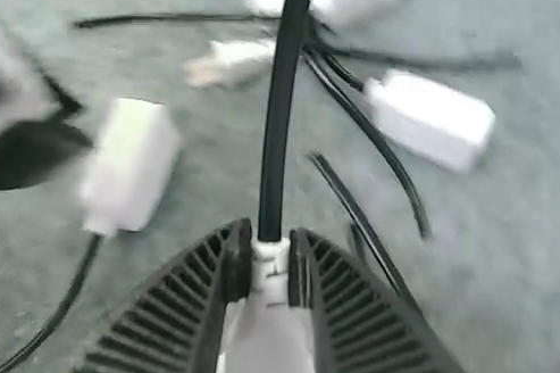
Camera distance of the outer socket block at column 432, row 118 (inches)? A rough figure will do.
9 in
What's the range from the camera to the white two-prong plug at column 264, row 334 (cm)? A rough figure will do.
13 cm
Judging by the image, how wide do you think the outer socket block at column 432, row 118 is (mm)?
37 mm
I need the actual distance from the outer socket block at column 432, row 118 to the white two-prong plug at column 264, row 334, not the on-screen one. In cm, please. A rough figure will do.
15 cm
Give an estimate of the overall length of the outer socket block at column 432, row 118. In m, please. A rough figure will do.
0.06 m
